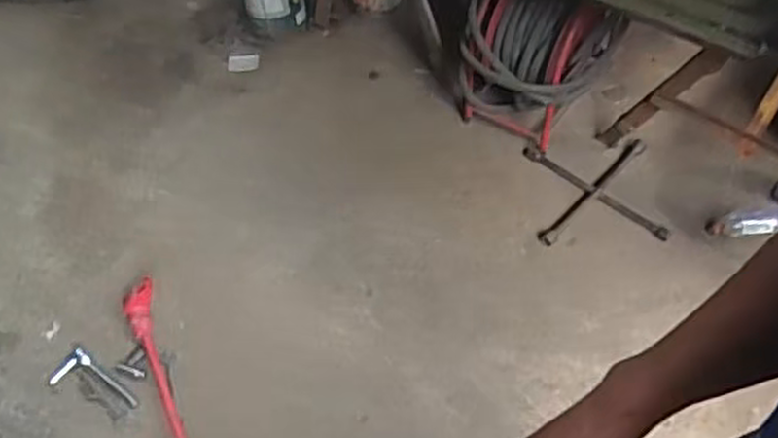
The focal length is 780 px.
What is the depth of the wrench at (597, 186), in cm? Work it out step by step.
Edge pixels: (538, 232), (670, 232)
True span across the line of sight: about 30.0 cm
Span in pixels = 670 - 538 = 132 px
Depth = focal length * true span / span in pixels = 780 * 30.0 / 132 = 177.3 cm
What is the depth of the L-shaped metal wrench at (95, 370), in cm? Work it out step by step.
Edge pixels: (48, 378), (138, 403)
True span across the line of sight: about 18.4 cm
Span in pixels = sqrt((138 - 48)^2 + (403 - 378)^2) = 93 px
Depth = focal length * true span / span in pixels = 780 * 18.4 / 93 = 154.3 cm
